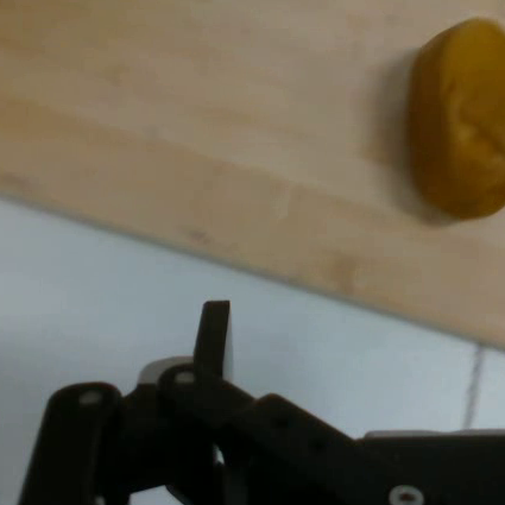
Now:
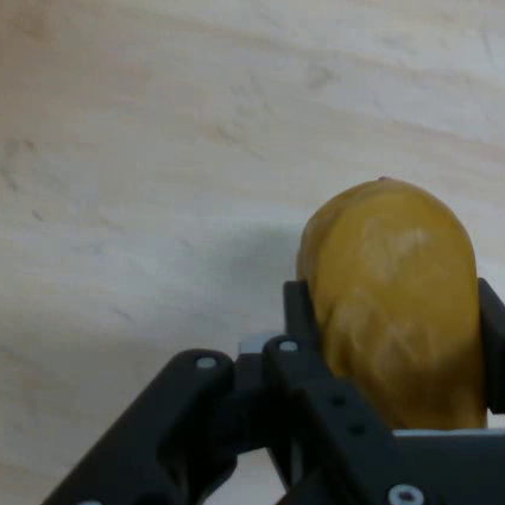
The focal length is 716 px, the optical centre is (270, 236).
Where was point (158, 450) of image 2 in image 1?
on the gripper
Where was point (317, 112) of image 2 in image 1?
out of view
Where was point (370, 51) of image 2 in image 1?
out of view
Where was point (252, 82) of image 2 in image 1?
out of view
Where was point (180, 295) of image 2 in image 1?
[245, 18]
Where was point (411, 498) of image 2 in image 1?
on the gripper
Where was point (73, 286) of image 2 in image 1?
[166, 6]
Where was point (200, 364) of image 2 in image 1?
on the gripper
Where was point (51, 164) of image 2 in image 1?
out of view
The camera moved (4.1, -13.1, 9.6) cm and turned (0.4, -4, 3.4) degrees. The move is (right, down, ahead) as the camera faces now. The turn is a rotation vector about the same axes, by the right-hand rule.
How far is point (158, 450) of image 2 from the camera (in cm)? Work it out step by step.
Same point in image 1: it moves with the camera, so can't triangulate
Estimated depth: about 11.4 cm
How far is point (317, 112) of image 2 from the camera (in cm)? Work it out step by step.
Same point in image 1: out of view, so can't triangulate
Estimated depth: about 29.0 cm
